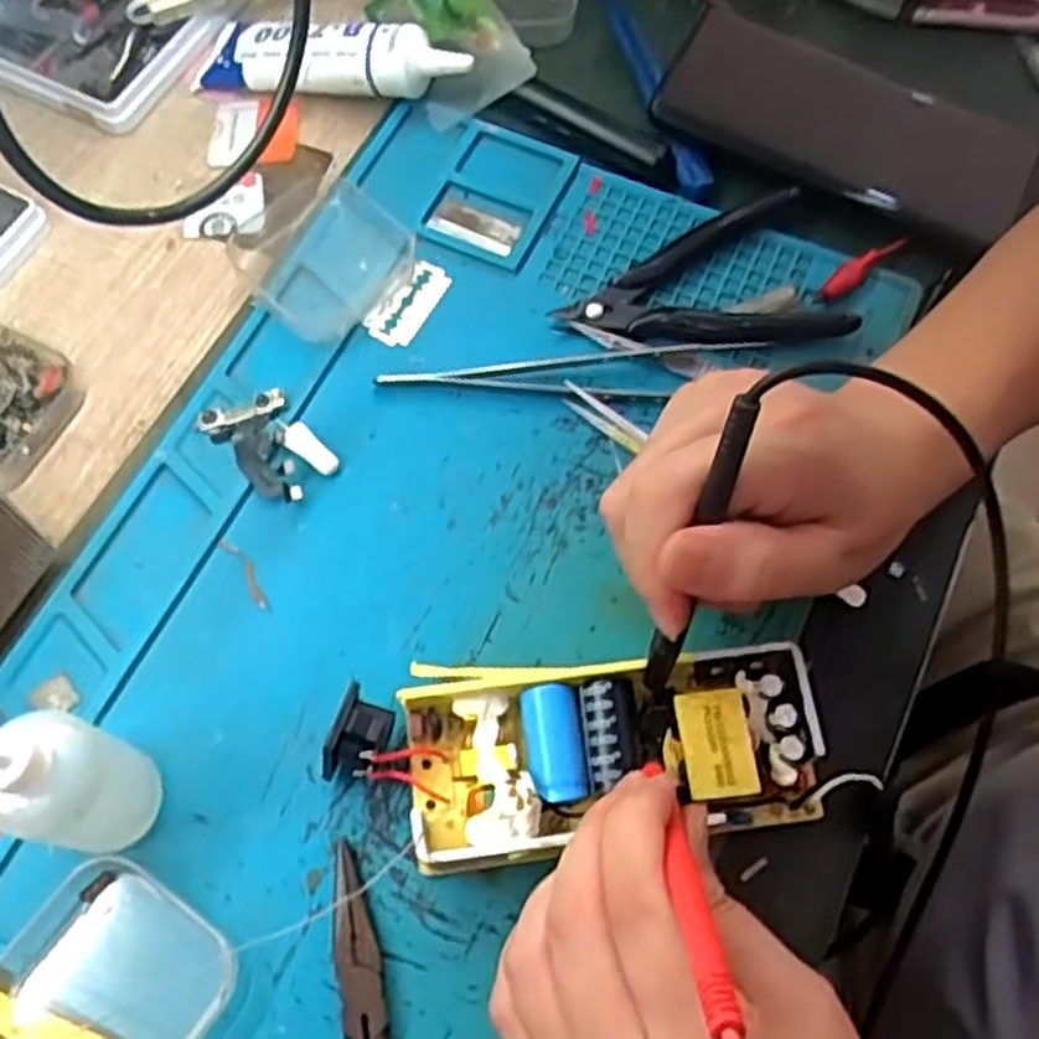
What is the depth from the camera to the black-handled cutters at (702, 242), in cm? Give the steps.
Edge pixels: (556, 313), (860, 323)
Physical span across the view: about 12.6 cm
Span in pixels = sqrt((860 - 556)^2 + (323 - 313)^2) = 304 px
Focal length: about 970 px
Depth = focal length * physical span / span in pixels = 970 * 12.6 / 304 = 40.2 cm
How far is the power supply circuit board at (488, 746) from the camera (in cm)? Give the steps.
Edge pixels: (406, 771), (822, 727)
Physical span across the view: about 13.7 cm
Span in pixels = sqrt((822 - 406)^2 + (771 - 727)^2) = 418 px
Depth = focal length * physical span / span in pixels = 970 * 13.7 / 418 = 31.8 cm
